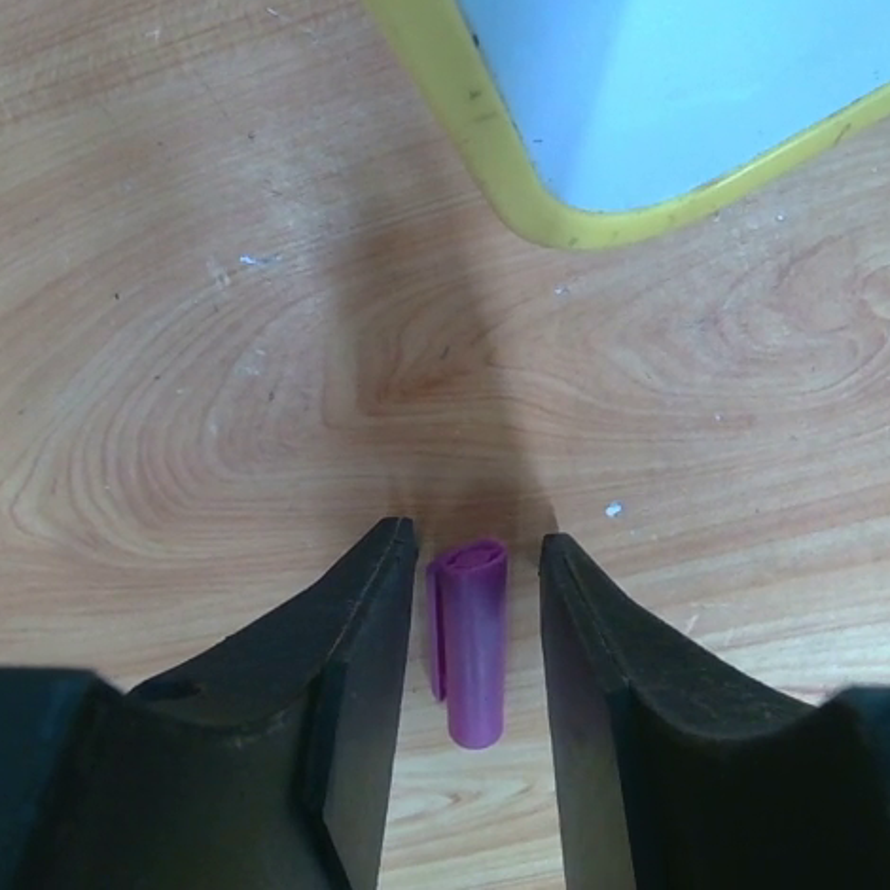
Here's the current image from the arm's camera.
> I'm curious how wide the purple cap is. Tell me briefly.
Approximately 14 mm.
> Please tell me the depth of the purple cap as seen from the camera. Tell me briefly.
Estimated at 145 mm.
